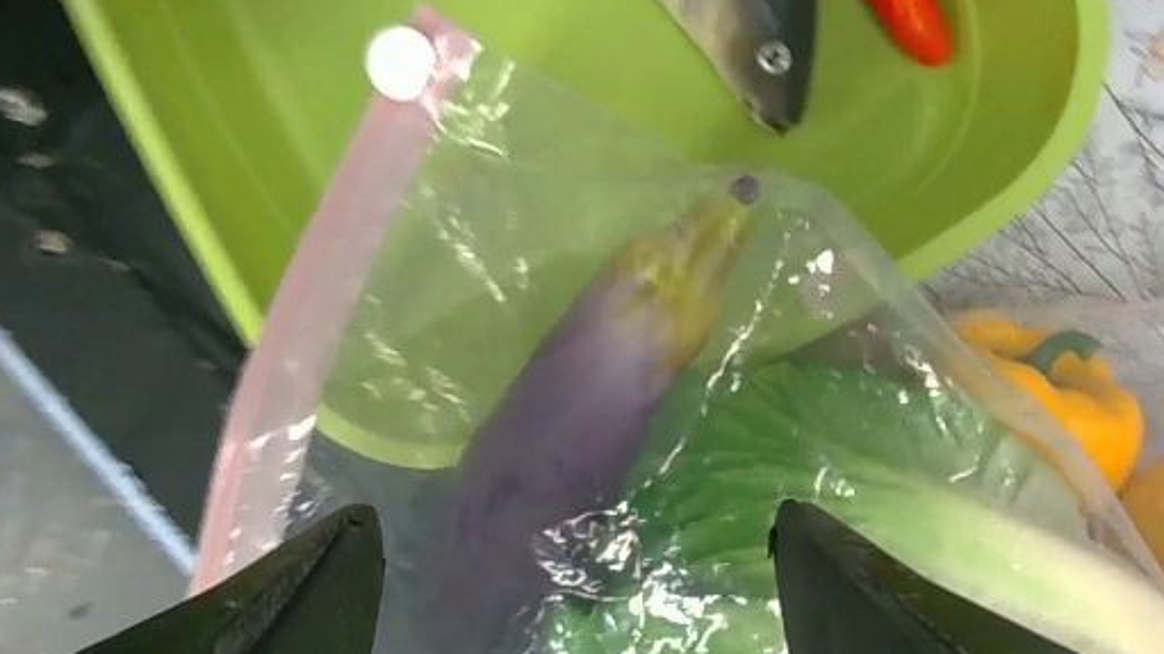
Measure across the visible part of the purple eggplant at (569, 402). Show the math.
True size ≈ 3.6 cm
Endpoints: (519, 373), (641, 445)
Apparent size = √((641 - 519)² + (445 - 373)²) = 142 px
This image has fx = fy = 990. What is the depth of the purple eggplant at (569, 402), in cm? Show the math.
Distance from the camera = focal length · true size / apparent size = 990 · 3.6 / 142 = 25.1 cm
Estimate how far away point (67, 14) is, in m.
0.384
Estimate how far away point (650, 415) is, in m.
0.233
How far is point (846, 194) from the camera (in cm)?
36.0
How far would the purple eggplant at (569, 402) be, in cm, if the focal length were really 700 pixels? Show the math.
Distance from the camera = focal length · true size / apparent size = 700 · 3.6 / 142 = 17.7 cm
